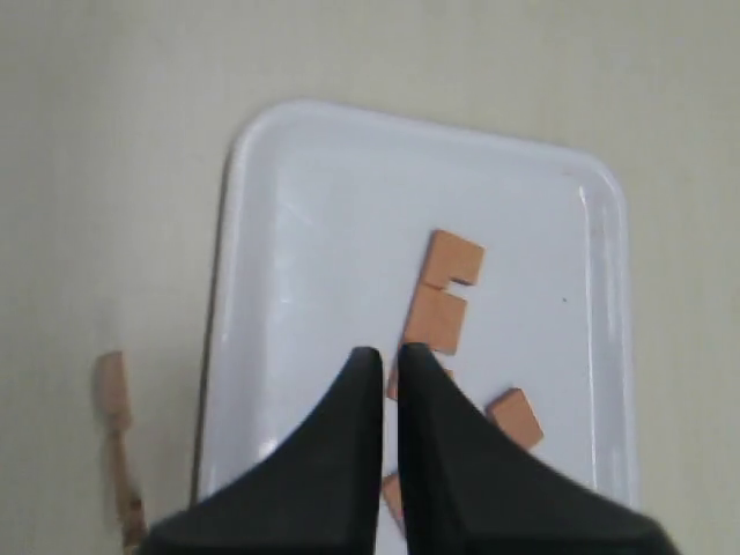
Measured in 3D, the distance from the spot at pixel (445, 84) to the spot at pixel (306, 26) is 0.070 metres.
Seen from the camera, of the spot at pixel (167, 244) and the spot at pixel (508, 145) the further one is the spot at pixel (508, 145).
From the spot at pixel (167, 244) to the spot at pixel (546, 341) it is 0.175 metres.
